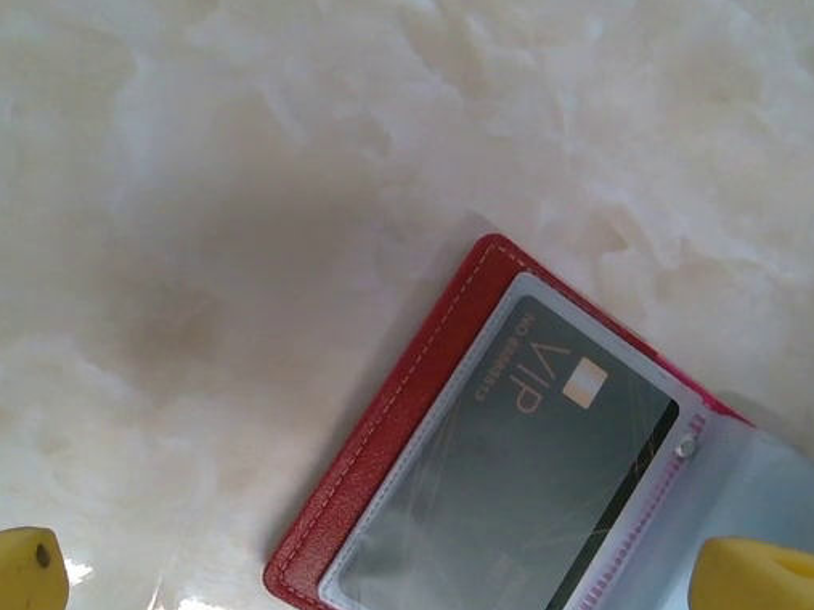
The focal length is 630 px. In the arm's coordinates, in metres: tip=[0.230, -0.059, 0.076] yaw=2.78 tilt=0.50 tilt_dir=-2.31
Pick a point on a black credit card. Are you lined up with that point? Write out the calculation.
Black credit card: at (474, 554)
Going straight down, the gripper lands at: (328, 477)
Error right in the image ≈ 0.035 m
Error up in the image ≈ -0.020 m
Image right, in the arm's axes = (cos(yaw), sin(yaw)) = (cos(2.78), sin(2.78)) = (-0.935, 0.354)
Image up, in the arm's axes = (-sin(yaw), cos(yaw)) = (-0.354, -0.935)
Move = error right × image right + error up × image up = 0.035 × (-0.935, 0.354) + (-0.020) × (-0.354, -0.935) = (-0.026, 0.031) m
New position = tip + move = (0.230, -0.059) + (-0.026, 0.031) = (0.204, -0.028) m
Distance to move = √((-0.026)² + 0.031²) = 0.040 m
Lined up (within 0.02 m)? 0.040 ≥ 0.02, so no
